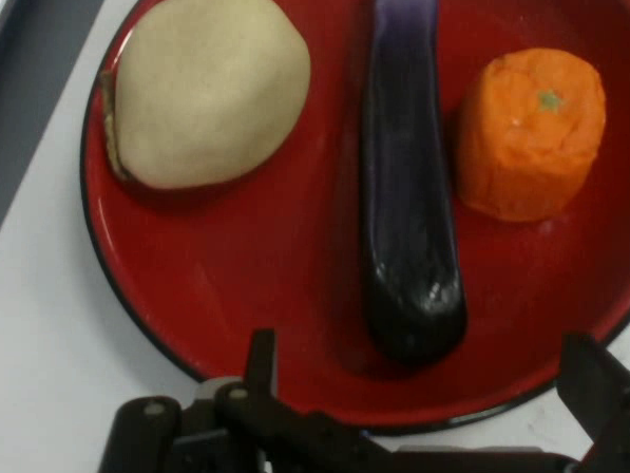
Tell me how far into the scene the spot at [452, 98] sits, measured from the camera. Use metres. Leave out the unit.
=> 0.290
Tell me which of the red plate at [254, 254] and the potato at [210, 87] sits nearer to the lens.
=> potato
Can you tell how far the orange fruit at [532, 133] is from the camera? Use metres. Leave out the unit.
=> 0.226
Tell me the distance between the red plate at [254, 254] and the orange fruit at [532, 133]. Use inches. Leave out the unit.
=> 4.9
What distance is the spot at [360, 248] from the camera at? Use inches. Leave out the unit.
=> 9.7
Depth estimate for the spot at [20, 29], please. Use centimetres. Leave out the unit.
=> 33.4
